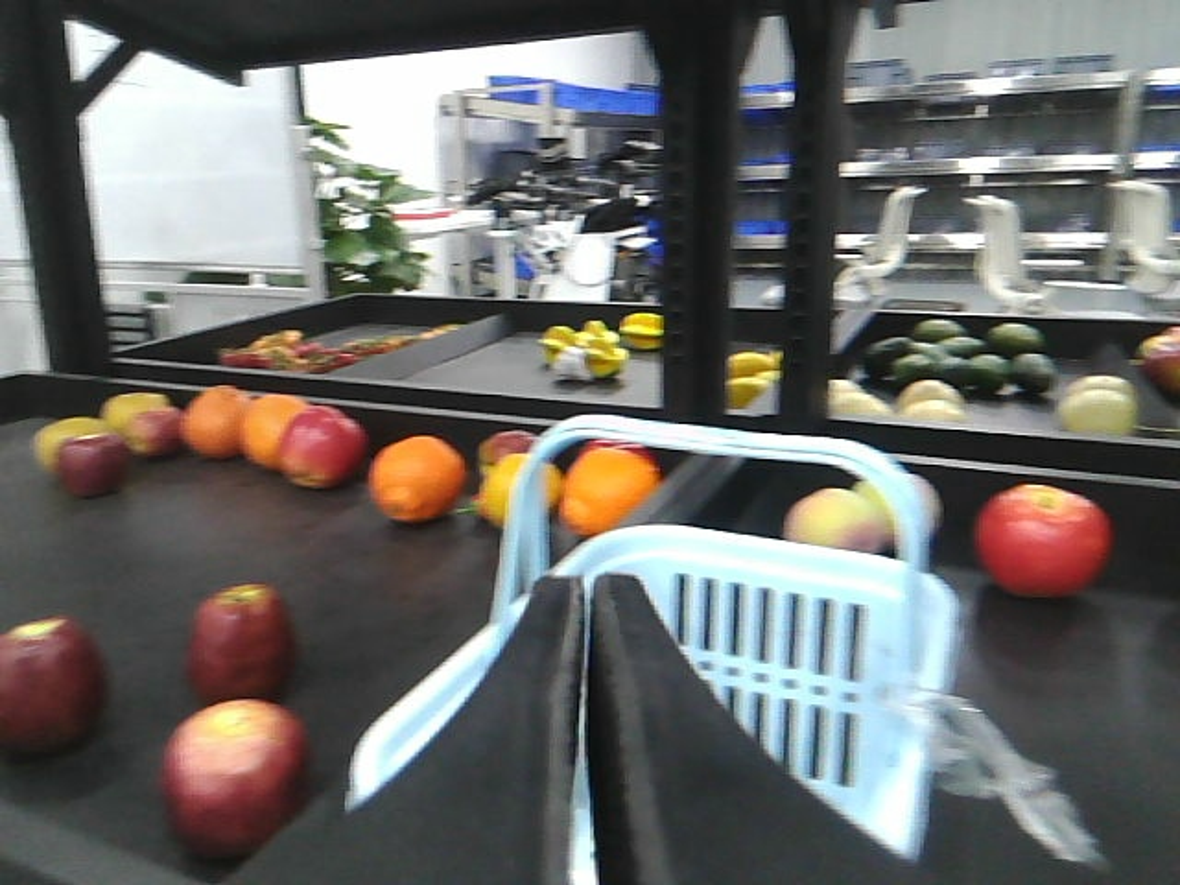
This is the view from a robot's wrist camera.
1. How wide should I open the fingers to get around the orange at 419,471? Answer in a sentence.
The orange at 419,471 has a width of 98 mm.
